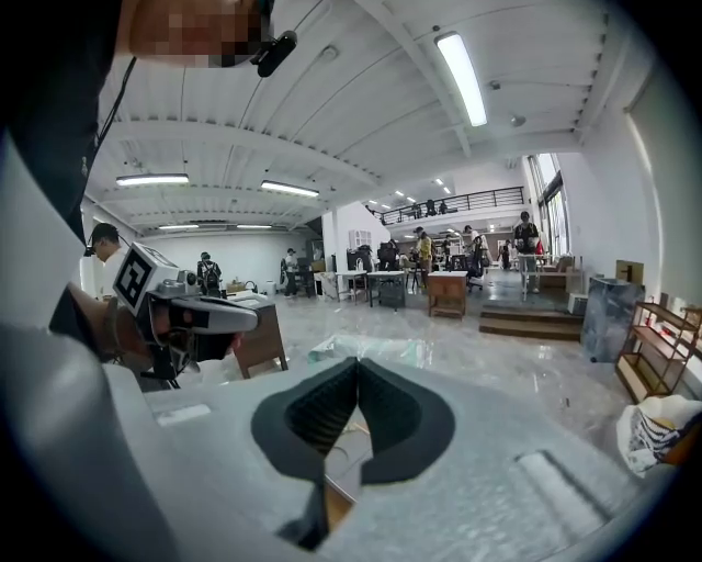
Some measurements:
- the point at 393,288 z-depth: 368 cm
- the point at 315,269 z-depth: 527 cm
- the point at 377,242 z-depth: 627 cm
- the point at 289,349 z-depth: 205 cm
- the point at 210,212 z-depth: 380 cm
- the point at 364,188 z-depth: 362 cm
